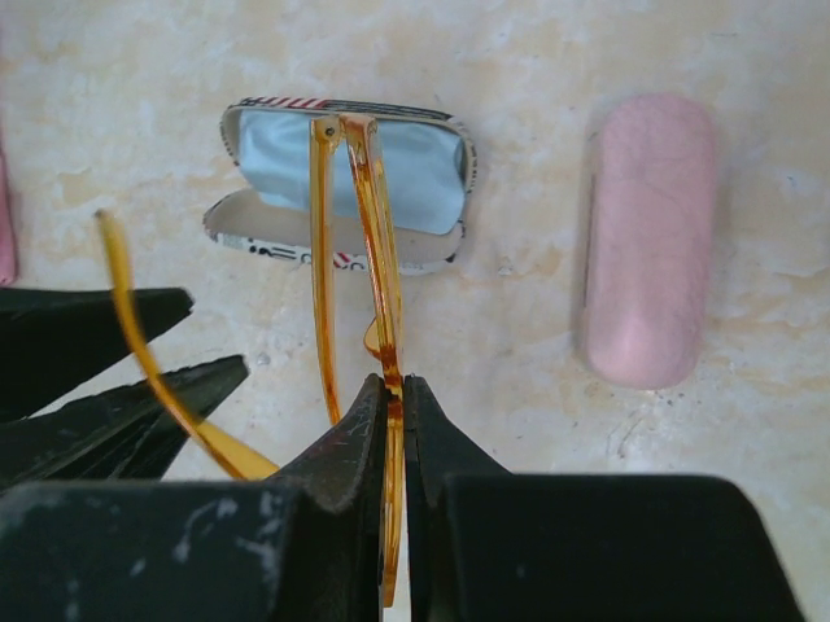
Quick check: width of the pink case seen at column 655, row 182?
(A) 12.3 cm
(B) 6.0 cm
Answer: B
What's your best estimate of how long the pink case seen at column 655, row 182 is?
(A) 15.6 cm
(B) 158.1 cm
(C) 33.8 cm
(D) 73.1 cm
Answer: A
